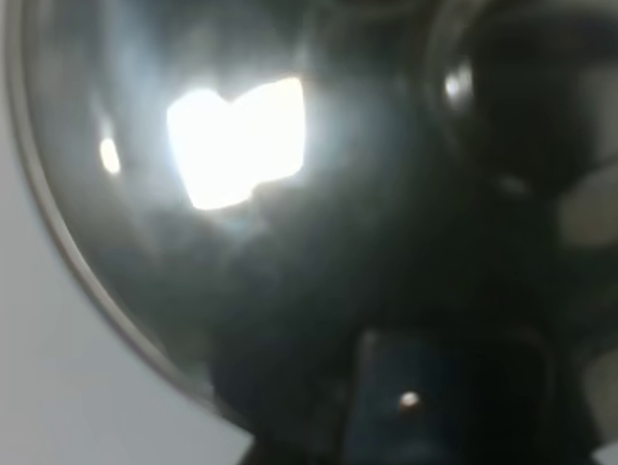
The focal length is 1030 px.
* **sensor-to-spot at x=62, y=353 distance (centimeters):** 23.3
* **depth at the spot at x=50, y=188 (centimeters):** 20.6
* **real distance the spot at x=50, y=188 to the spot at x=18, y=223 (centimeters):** 1.7
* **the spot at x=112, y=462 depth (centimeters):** 24.8
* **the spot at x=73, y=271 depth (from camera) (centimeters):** 22.7
